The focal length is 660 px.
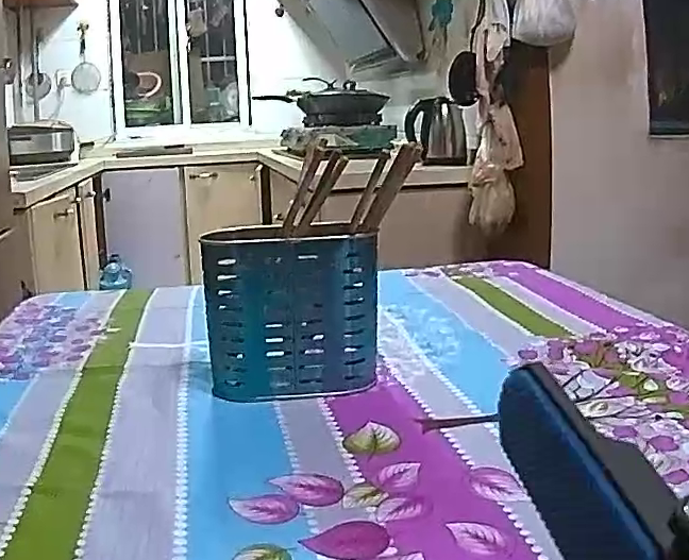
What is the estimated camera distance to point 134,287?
3.210 meters

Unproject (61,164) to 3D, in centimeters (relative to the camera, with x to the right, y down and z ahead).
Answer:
(-139.9, -56.2, 298.8)

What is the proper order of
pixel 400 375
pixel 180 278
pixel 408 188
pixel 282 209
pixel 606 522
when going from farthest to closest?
1. pixel 180 278
2. pixel 282 209
3. pixel 408 188
4. pixel 400 375
5. pixel 606 522

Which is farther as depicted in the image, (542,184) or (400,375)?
(542,184)

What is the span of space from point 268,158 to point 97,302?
191.5 centimetres

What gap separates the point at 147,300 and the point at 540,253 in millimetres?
1174

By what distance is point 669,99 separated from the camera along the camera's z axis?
1764 mm

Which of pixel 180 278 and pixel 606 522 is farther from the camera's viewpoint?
pixel 180 278

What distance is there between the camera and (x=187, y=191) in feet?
10.258

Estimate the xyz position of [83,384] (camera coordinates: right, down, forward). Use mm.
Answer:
(-242, 103, 578)

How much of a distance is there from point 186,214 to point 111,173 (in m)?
0.431

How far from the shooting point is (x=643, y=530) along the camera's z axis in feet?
0.257

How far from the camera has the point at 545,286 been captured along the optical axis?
0.878 m

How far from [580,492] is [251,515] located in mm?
330

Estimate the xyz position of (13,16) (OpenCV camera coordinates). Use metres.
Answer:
(-1.752, -1.402, 2.966)

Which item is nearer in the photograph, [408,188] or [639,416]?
[639,416]

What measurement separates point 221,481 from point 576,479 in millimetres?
368

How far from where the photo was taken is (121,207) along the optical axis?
3.077 meters

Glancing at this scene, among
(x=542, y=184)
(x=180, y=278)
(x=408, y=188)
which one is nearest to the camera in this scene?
(x=542, y=184)

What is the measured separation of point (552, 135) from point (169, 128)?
8.312 feet

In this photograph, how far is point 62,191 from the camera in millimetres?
2058

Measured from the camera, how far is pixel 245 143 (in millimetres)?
3399

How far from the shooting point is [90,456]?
0.447 m
